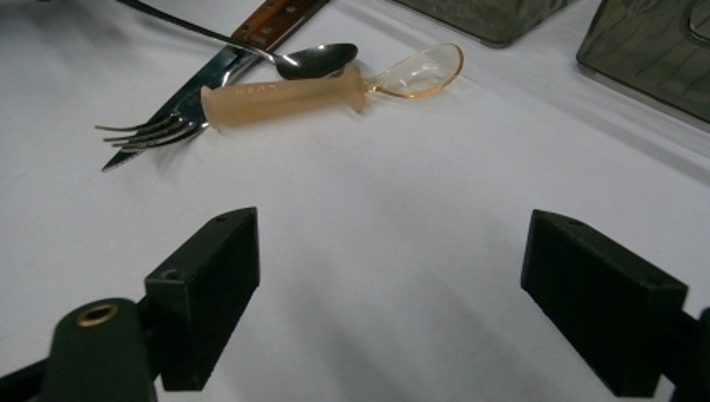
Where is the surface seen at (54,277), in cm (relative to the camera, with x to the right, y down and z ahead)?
(-11.8, 3.0, 14.2)

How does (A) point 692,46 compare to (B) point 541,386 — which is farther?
(A) point 692,46

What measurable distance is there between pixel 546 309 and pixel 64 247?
179 mm

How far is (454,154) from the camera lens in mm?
162

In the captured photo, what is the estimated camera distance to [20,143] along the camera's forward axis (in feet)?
0.636

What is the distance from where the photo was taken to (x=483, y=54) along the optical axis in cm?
20.3

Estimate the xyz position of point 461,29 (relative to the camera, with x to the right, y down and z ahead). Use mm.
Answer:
(63, -101, 213)

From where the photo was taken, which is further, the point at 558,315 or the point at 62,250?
the point at 62,250

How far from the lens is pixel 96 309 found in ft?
0.197

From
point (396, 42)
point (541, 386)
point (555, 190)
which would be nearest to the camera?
point (541, 386)

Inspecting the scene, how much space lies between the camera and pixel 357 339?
0.118 m

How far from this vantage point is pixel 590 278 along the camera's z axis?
7.3 centimetres

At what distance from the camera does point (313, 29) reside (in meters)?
0.235

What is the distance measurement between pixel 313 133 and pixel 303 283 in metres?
0.078

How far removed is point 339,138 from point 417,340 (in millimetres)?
98

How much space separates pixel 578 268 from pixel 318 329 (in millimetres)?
80

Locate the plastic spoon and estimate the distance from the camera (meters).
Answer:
(285, 96), 0.178 meters

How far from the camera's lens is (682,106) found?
162mm
